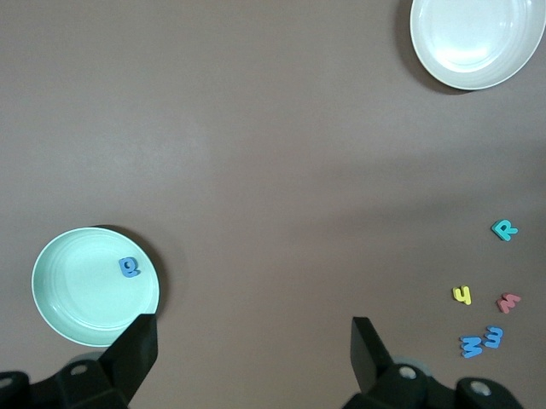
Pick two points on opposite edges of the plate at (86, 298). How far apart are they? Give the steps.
Real span ≈ 19.2 cm
Edges: (44, 319), (141, 249)
Span in pixels = √((141 − 44)² + (319 − 249)²) = 120 px
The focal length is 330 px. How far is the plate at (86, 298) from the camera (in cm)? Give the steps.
Distance from the camera = focal length × real span ÷ span in pixels = 330 × 19.2 ÷ 120 = 52.8 cm
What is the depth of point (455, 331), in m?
0.572
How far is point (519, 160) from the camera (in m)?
0.530
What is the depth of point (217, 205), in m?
0.529
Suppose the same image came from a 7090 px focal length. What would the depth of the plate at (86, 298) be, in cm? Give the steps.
Distance from the camera = focal length × real span ÷ span in pixels = 7090 × 19.2 ÷ 120 = 1134.4 cm
